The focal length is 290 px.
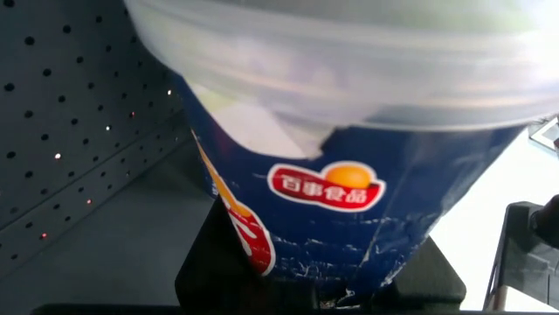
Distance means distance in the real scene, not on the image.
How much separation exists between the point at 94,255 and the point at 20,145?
0.415 ft

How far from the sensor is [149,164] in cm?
35.5

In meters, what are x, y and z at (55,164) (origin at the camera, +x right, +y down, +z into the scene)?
(-0.191, 0.001, 0.243)

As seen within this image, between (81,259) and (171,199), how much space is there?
4.06 inches

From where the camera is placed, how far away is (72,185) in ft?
0.882

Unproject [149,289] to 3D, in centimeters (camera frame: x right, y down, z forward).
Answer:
(-12.4, 12.0, 27.4)

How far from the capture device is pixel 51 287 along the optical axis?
0.849ft

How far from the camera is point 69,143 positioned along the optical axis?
0.807 ft

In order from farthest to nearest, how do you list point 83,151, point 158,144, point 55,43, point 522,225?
point 522,225 → point 158,144 → point 83,151 → point 55,43

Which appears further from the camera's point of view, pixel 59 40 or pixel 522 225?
pixel 522 225

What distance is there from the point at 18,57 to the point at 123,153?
135 millimetres

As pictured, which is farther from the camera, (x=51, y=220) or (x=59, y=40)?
(x=51, y=220)

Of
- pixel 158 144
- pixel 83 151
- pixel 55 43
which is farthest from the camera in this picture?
pixel 158 144

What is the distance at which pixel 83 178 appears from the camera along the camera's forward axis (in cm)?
27.7

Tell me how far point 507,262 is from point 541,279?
5.0cm

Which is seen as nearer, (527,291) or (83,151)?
(83,151)

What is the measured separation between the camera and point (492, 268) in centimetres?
47.4

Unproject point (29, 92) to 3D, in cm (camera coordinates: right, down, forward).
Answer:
(-17.6, -4.9, 20.1)

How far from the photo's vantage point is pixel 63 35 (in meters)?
0.200

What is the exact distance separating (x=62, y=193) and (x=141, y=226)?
0.266ft

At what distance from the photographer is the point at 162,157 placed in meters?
0.370

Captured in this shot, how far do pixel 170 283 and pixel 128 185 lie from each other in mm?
129

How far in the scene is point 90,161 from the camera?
274mm
